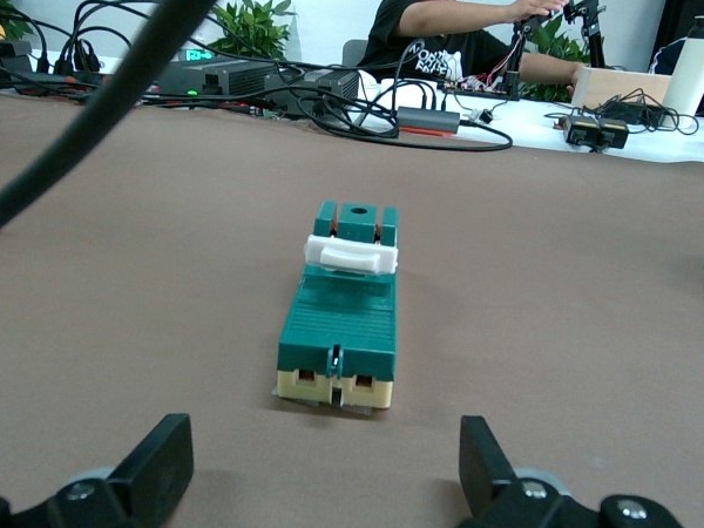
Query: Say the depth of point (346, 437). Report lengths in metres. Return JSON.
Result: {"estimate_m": 0.163}
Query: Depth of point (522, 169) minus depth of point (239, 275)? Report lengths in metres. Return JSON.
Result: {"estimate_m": 0.258}
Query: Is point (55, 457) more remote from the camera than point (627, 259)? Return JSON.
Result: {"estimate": false}
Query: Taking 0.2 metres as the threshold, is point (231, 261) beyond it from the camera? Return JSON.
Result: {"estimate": true}
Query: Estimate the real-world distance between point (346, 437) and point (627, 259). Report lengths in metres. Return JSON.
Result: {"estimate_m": 0.263}
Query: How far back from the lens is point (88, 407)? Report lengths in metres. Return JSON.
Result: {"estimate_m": 0.168}
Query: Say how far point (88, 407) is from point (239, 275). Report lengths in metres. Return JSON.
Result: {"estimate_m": 0.111}
